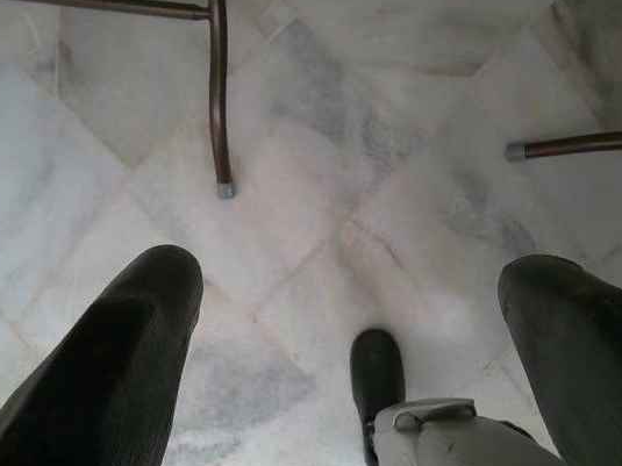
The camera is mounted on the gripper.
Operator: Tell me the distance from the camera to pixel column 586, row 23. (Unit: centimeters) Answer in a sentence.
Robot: Pixel column 586, row 23 sits about 66.5 cm away.
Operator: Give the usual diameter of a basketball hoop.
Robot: About 46 cm (18 inches).
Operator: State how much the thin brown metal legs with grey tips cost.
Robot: Can't tell from the photo.
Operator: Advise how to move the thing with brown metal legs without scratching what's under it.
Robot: Lift it, don't drag it.
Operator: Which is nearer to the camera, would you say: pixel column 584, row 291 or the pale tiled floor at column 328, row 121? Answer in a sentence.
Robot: Pixel column 584, row 291 is nearer.
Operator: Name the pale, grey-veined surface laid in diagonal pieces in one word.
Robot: Floor
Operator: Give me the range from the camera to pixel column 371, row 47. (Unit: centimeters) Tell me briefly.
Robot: Around 67.7 cm.
